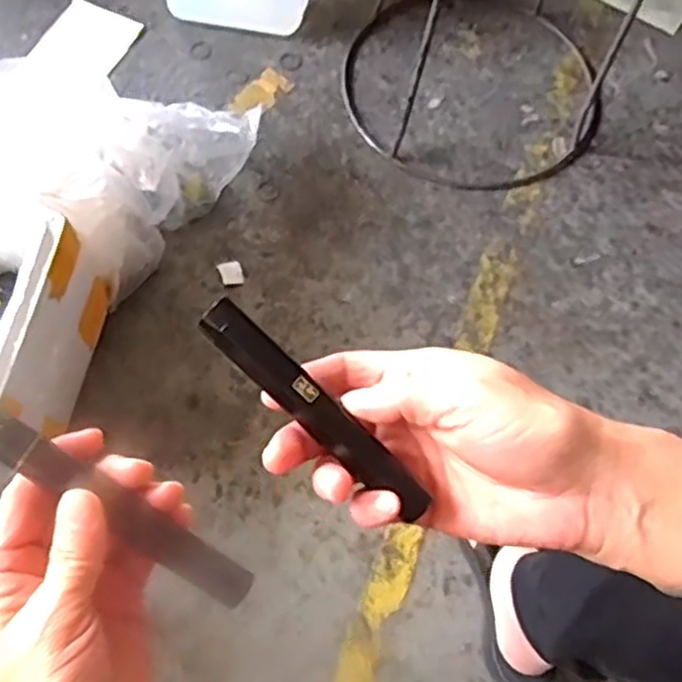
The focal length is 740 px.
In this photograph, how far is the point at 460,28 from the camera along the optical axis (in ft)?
3.704

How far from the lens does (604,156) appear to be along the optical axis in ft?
3.479

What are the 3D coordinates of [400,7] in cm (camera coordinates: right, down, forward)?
(8.3, -49.6, 119.2)

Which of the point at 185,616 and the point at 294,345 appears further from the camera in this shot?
the point at 294,345

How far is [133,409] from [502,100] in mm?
655

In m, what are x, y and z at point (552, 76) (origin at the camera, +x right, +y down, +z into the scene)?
(0.285, -0.358, 1.109)

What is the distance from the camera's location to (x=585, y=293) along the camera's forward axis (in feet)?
3.162

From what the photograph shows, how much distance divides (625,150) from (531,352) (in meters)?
0.338

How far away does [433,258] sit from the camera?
37.90 inches

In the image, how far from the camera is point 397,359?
1.107 feet

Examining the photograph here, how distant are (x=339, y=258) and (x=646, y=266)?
1.256 feet

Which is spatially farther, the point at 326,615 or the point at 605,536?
the point at 326,615

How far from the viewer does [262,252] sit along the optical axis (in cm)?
93.4

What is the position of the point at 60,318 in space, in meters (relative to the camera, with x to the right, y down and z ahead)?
(-0.299, -0.023, 0.765)

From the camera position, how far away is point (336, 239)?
95.9 centimetres

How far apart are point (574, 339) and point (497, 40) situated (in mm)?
470

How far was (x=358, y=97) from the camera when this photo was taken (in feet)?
3.445

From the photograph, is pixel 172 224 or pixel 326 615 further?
pixel 172 224

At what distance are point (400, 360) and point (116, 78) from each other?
2.898 feet

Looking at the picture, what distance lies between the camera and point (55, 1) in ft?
3.527

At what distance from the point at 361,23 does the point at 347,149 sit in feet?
0.732

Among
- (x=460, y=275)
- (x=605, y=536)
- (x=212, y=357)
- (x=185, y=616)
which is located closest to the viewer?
(x=605, y=536)

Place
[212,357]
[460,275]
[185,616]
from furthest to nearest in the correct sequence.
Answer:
[460,275] > [212,357] > [185,616]
